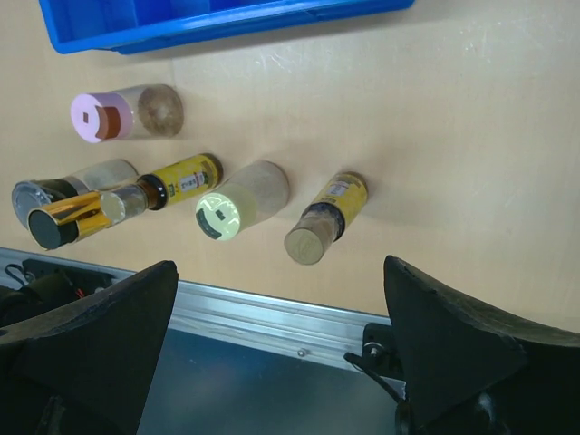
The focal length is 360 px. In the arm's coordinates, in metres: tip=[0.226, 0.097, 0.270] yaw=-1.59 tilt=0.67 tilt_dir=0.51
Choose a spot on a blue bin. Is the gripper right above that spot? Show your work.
Blue bin: at (67, 17)
Spot straight below the gripper: (376, 169)
Error right in the image ≈ -0.298 m
Error up in the image ≈ 0.151 m
Image right, in the arm's axes = (cos(yaw), sin(yaw)) = (cos(-1.59), sin(-1.59)) = (-0.019, -1.000)
Image up, in the arm's axes = (-sin(yaw), cos(yaw)) = (1.000, -0.019)
Move = error right × image right + error up × image up = -0.298 × (-0.019, -1.000) + 0.151 × (1.000, -0.019) = (0.157, 0.295) m
Target = tip + move = (0.226, 0.097) + (0.157, 0.295) = (0.383, 0.392) m
Length of the move = √(0.157² + 0.295²) = 0.334 m
Lined up (within 0.02 m)? 0.334 ≥ 0.02, so no
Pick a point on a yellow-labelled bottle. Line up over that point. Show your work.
Yellow-labelled bottle: at (333, 210)
Spot straight below the gripper: (376, 169)
Error right in the image ≈ -0.016 m
Error up in the image ≈ -0.016 m
Image right, in the arm's axes = (cos(yaw), sin(yaw)) = (cos(-1.59), sin(-1.59)) = (-0.019, -1.000)
Image up, in the arm's axes = (-sin(yaw), cos(yaw)) = (1.000, -0.019)
Move = error right × image right + error up × image up = -0.016 × (-0.019, -1.000) + (-0.016) × (1.000, -0.019) = (-0.016, 0.016) m
Target = tip + move = (0.226, 0.097) + (-0.016, 0.016) = (0.210, 0.113) m
Length of the move = √((-0.016)² + 0.016²) = 0.023 m
Lined up before the move (within 0.02 m)? 0.023 ≥ 0.02, so no
